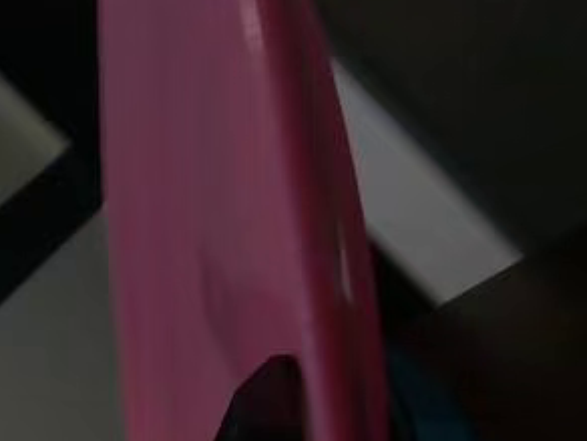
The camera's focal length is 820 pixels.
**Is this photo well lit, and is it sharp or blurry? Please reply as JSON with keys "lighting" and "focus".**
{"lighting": "dim", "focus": "blurry"}

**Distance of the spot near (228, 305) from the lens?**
approximately 13.7 cm

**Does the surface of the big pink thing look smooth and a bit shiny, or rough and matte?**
Smooth and a bit shiny

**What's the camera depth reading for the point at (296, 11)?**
approximately 8.1 cm

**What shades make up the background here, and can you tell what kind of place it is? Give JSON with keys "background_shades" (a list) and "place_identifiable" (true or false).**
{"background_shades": ["black", "grey", "dark brown"], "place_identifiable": false}

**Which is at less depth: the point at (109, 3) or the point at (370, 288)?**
the point at (370, 288)

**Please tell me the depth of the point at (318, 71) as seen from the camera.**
approximately 8.4 cm

